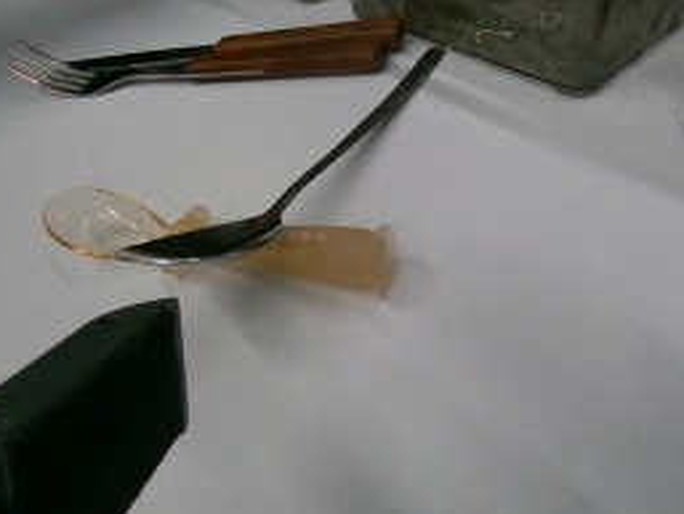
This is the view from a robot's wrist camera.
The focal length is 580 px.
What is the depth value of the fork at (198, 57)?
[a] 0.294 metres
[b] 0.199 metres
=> a
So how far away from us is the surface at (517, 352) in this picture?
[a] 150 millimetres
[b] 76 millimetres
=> a
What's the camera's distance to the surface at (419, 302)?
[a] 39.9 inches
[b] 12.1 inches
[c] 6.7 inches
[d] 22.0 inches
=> c
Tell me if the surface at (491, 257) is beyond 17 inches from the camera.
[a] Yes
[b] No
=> b
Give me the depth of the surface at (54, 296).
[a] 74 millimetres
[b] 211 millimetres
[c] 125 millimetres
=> b
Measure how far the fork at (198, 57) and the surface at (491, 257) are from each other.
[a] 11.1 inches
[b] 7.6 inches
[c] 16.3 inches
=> b
